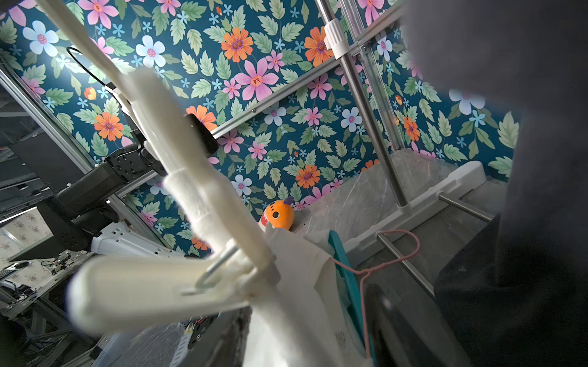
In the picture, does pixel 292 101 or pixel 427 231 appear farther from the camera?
pixel 292 101

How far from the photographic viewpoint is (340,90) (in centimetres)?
77.4

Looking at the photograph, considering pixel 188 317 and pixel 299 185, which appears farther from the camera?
pixel 299 185

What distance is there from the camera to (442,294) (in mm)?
297

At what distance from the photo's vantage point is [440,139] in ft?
1.96

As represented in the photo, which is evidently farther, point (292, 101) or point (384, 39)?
point (292, 101)

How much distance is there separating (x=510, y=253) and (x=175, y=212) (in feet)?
3.25

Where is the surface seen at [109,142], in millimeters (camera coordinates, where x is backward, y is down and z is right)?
(-748, -125, -704)

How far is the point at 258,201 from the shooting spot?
881mm

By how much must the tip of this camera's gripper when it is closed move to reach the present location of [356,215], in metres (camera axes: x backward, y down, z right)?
(-0.514, 0.048, 0.155)

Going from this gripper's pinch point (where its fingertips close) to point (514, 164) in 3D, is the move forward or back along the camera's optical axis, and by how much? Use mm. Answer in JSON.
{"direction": "forward", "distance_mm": 88}

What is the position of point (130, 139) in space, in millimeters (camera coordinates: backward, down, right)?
(-752, -136, -632)

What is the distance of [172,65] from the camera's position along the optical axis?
2.280ft

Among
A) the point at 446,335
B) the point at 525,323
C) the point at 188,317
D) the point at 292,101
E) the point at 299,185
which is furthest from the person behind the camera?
the point at 299,185

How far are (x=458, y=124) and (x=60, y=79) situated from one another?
1202mm

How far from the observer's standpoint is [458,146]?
1.778ft

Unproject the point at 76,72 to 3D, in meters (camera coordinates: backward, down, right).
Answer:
(-0.676, -0.324, -0.745)

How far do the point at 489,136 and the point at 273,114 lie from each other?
0.62 metres

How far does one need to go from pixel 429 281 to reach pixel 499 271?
0.422ft

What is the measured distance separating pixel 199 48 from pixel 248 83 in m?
0.18

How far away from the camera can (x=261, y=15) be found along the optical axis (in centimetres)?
67.4

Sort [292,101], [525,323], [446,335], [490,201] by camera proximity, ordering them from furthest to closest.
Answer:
[292,101] → [490,201] → [446,335] → [525,323]

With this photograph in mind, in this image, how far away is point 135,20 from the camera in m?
0.65

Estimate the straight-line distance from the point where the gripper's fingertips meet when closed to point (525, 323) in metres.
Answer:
0.25

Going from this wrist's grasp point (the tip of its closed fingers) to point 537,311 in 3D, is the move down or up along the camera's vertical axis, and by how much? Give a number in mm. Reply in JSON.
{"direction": "down", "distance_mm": 68}

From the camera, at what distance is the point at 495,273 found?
246mm

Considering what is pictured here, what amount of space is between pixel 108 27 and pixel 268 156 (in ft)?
2.04
